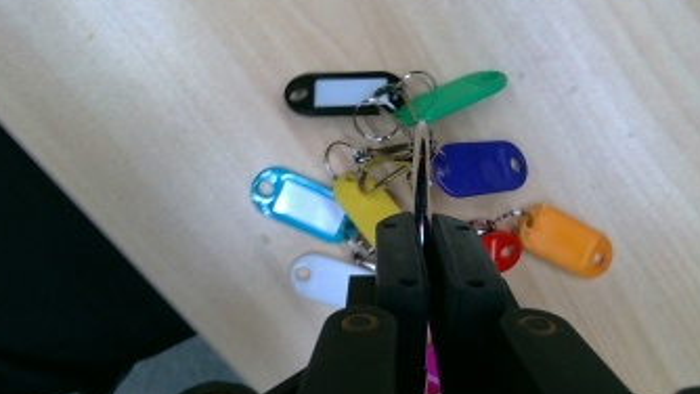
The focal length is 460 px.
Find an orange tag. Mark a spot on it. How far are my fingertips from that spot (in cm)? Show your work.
Where the fingertips would meet: pixel (420, 263), depth ≈ 11.2 cm
Orange tag: pixel (560, 239), depth ≈ 19.1 cm
Forward = object depth - fingertip depth = 19.1 - 11.2 = 7.9 cm
Right of the fingertips ≈ 6.5 cm
Down from the fingertips ≈ -0.5 cm
Distance = √(forward² + right² + down²) = √(7.9² + 6.5² + (-0.5)²) = 10.2 cm
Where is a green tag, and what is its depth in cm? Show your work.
Position in the image: (457, 95)
Edges: (400, 120), (503, 73)
Apparent span = √((503 - 400)² + (120 - 73)²) = 113 px
True span ≈ 4.5 cm
Distance = focal length × true span / apparent span = 460 × 4.5 / 113 = 18.3 cm
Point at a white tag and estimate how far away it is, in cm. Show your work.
Position in the image: (319, 273)
Edges: (321, 303), (334, 261)
Apparent span = √((334 - 321)² + (303 - 261)²) = 44 px
True span ≈ 2.0 cm
Distance = focal length × true span / apparent span = 460 × 2.0 / 44 = 20.9 cm
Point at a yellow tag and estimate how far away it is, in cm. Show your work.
Position in the image: (367, 208)
Edges: (351, 217), (379, 189)
Apparent span = √((379 - 351)² + (217 - 189)²) = 40 px
True span ≈ 1.6 cm
Distance = focal length × true span / apparent span = 460 × 1.6 / 40 = 18.4 cm
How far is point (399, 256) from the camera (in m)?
0.092
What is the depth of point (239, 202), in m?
0.195
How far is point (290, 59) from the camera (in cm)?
18.2
